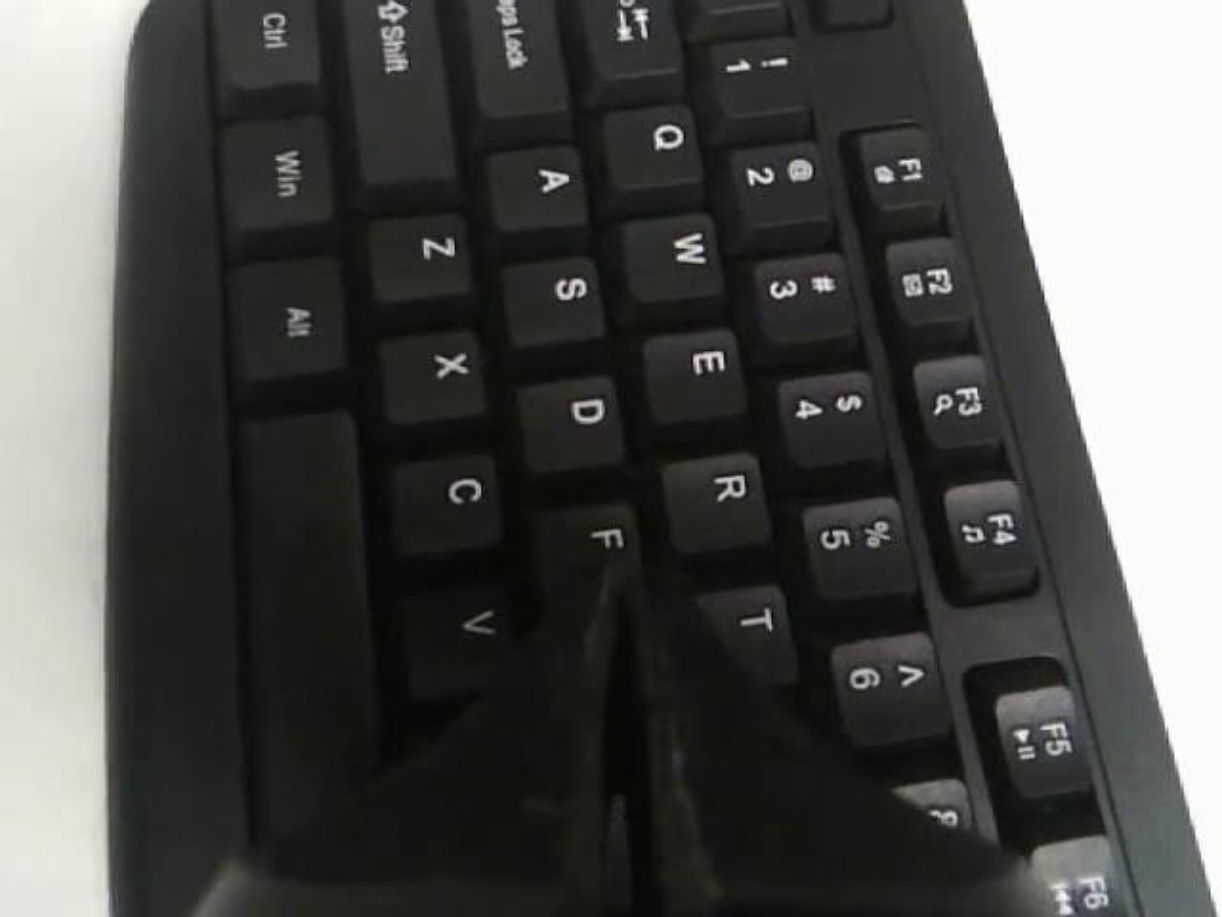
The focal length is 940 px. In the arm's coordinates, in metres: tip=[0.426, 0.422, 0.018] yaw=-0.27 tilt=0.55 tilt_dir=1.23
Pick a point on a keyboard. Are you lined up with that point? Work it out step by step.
Keyboard: pixel (510, 295)
Going straight down, the gripper lands at: (616, 680)
Gap right in the image ≈ -0.016 m
Gap up in the image ≈ 0.055 m
Image right, in the arm's axes = (cos(yaw), sin(yaw)) = (cos(-0.27), sin(-0.27)) = (0.964, -0.267)
Image up, in the arm's axes = (-sin(yaw), cos(yaw)) = (0.267, 0.964)
Move = gap right × image right + gap up × image up = -0.016 × (0.964, -0.267) + 0.055 × (0.267, 0.964) = (-0.001, 0.057) m
Target = tip + move = (0.426, 0.422) + (-0.001, 0.057) = (0.425, 0.479) m
Distance to move = √((-0.001)² + 0.057²) = 0.057 m
Lined up (within 0.02 m)? 0.057 ≥ 0.02, so no
